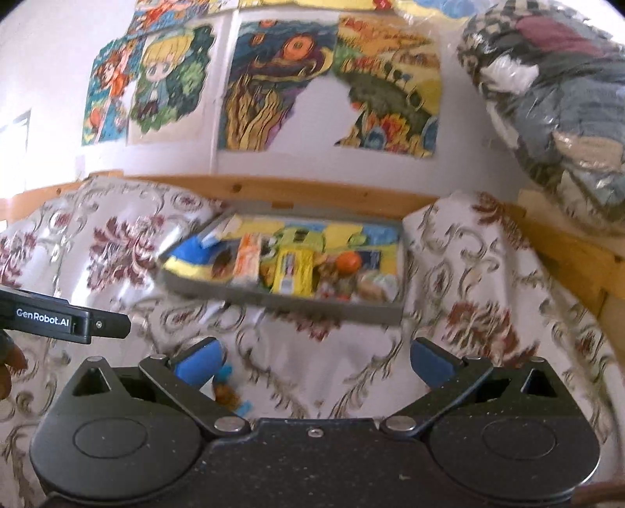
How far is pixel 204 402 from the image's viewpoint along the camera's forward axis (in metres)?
0.063

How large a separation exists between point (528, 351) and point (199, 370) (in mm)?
287

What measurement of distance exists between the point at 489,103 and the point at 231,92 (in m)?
0.594

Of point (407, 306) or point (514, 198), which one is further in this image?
point (514, 198)

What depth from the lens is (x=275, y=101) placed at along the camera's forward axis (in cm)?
61.4

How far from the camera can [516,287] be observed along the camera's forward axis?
0.311 meters

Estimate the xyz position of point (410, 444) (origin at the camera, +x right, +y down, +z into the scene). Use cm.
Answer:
(1.9, 3.5, 4.9)

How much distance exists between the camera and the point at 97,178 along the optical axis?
1.637 ft

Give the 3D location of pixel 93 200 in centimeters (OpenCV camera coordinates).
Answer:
(-44.6, -13.9, 44.6)

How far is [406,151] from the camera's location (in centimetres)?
62.5

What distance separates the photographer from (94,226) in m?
0.413

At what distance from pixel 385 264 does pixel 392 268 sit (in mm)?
16

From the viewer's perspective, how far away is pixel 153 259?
1.427ft

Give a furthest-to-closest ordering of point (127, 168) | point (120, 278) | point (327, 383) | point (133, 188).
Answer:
point (127, 168), point (133, 188), point (120, 278), point (327, 383)

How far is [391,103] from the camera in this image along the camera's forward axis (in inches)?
23.22

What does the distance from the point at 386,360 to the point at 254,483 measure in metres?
0.305

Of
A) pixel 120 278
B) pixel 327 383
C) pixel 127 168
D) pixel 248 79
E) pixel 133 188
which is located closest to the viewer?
pixel 327 383

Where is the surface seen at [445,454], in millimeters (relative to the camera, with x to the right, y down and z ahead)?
(25, 35, 44)

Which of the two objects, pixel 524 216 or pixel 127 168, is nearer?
pixel 524 216

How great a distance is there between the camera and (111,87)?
2.019 feet

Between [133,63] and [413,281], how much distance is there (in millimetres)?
969

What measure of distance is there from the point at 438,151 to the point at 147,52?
873 mm
